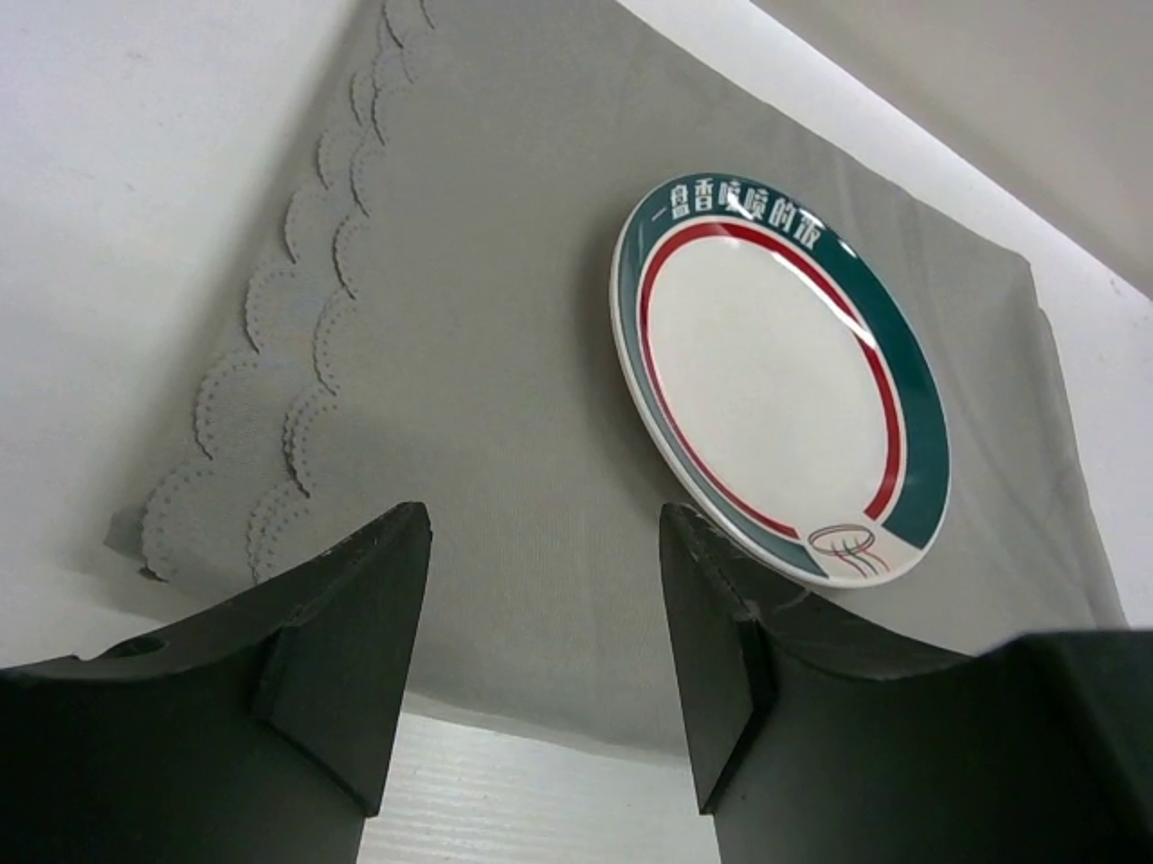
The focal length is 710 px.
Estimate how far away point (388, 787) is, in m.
0.19
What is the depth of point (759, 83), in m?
0.44
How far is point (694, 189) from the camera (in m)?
0.33
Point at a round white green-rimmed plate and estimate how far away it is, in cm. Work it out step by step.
Pixel: (779, 377)
Edges: (663, 186), (897, 575)
Size in pixels = √((897 - 663)² + (575 - 186)²) = 454 px
Actual size ≈ 19.5 cm
Depth = focal length × actual size / size in pixels = 710 × 19.5 / 454 = 30.5 cm
